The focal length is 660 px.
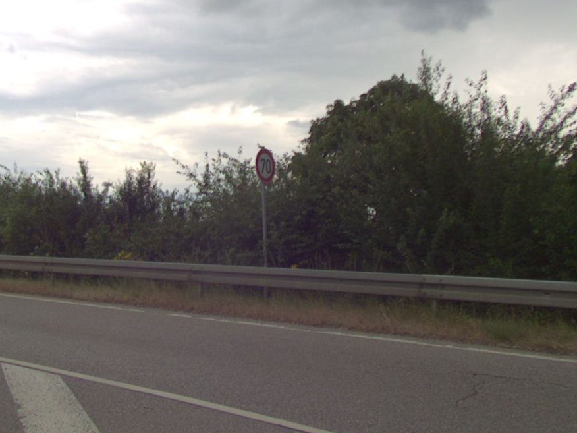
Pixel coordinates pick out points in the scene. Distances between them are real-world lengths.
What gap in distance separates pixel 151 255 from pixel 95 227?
2.59m

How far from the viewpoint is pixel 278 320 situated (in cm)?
979

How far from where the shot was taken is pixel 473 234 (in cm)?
1115

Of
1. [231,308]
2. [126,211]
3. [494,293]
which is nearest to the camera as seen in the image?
[494,293]

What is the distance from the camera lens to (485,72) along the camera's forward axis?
34.7 ft

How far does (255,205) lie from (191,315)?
2707mm

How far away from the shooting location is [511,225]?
10.5m

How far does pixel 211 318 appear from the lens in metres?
9.91

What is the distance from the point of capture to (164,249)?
14.4 m

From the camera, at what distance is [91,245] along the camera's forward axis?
1590 centimetres

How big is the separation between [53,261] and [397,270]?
688cm

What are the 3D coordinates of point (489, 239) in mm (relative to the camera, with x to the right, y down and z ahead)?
(2970, 338, 10944)

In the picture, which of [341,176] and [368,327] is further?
[341,176]

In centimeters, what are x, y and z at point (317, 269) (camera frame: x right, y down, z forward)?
(45, 91, 1205)

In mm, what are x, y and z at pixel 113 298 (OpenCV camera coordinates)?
(-3211, 1473, 11799)

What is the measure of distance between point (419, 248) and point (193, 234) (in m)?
4.67

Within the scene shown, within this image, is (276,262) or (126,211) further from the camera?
(126,211)

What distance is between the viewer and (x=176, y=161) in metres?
14.3

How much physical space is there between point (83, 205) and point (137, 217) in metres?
1.50

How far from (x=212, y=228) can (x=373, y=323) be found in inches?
199

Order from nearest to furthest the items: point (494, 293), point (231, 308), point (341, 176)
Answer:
1. point (494, 293)
2. point (231, 308)
3. point (341, 176)

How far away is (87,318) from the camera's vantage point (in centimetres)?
957

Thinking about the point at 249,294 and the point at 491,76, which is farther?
the point at 249,294
